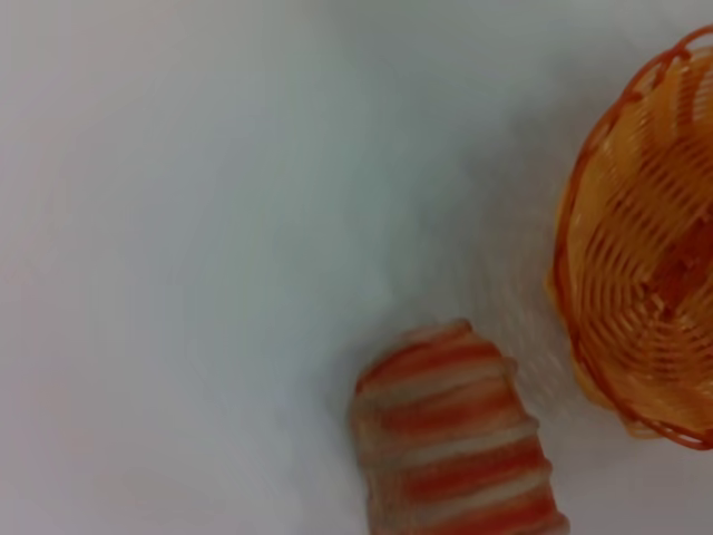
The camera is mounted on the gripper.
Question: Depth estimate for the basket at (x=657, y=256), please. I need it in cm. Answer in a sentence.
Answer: The distance between the lens and the basket at (x=657, y=256) is 27.4 cm.

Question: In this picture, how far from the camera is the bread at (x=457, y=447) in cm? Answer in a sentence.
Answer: The photo places the bread at (x=457, y=447) at a depth of 21.4 cm.

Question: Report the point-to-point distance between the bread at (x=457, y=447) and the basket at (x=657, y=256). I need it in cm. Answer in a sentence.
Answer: The estimated distance from the basket at (x=657, y=256) to the bread at (x=457, y=447) is 12.4 cm.

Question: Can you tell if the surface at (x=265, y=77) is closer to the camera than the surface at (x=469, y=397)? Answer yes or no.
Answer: no

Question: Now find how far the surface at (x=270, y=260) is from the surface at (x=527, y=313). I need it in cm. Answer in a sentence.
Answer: The Euclidean distance from the surface at (x=527, y=313) to the surface at (x=270, y=260) measures 10.3 cm.

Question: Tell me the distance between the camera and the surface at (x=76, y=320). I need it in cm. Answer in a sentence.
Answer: By my estimate, the surface at (x=76, y=320) is 23.7 cm from the camera.

